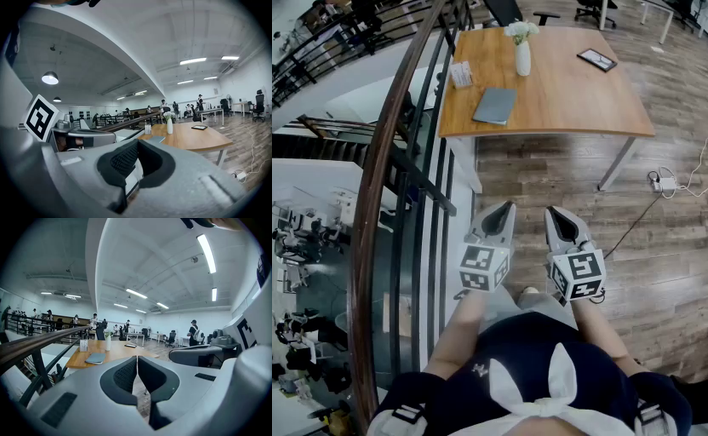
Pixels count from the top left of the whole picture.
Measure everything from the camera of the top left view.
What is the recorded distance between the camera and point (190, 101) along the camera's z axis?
4.810 m

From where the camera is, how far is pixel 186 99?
501.0 cm

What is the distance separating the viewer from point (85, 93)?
514.6cm

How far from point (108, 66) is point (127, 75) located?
4.596ft

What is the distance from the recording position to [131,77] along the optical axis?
14.249 ft

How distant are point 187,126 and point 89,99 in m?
7.299

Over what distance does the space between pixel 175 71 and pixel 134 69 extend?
12.999 feet

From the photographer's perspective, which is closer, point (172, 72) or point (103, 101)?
point (172, 72)

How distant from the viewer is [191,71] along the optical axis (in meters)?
3.620

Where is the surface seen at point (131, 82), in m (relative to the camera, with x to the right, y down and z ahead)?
(-0.440, -1.918, 4.805)

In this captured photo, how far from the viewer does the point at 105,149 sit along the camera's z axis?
0.217 feet

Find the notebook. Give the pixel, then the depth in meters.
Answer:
(157, 139), 0.685 meters

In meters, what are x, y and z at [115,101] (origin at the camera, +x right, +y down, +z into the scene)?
(-2.321, -0.579, 6.499)

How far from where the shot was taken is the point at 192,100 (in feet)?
15.518

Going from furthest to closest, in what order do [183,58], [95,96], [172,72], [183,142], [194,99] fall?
[95,96] → [194,99] → [172,72] → [183,58] → [183,142]

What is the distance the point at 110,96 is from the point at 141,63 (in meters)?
5.765

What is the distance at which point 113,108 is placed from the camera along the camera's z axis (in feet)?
20.699

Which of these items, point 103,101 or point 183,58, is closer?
point 183,58
